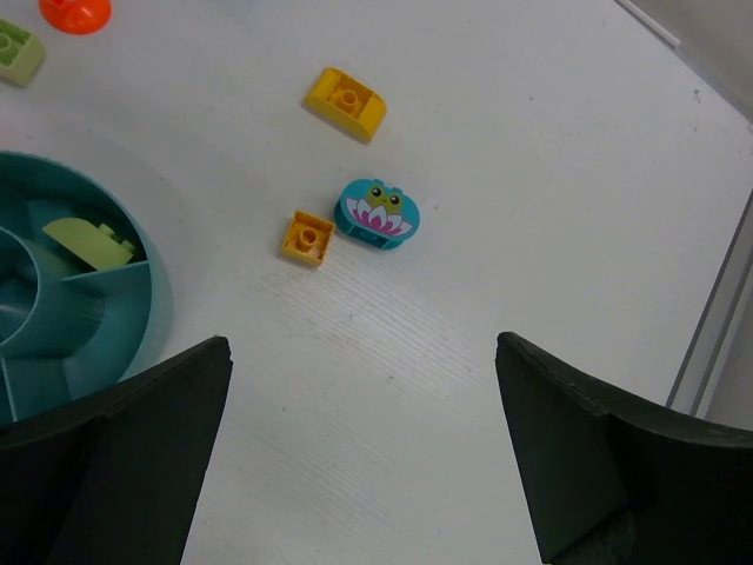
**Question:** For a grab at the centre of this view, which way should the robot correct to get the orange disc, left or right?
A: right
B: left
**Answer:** B

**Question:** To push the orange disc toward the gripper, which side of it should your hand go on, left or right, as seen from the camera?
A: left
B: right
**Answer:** A

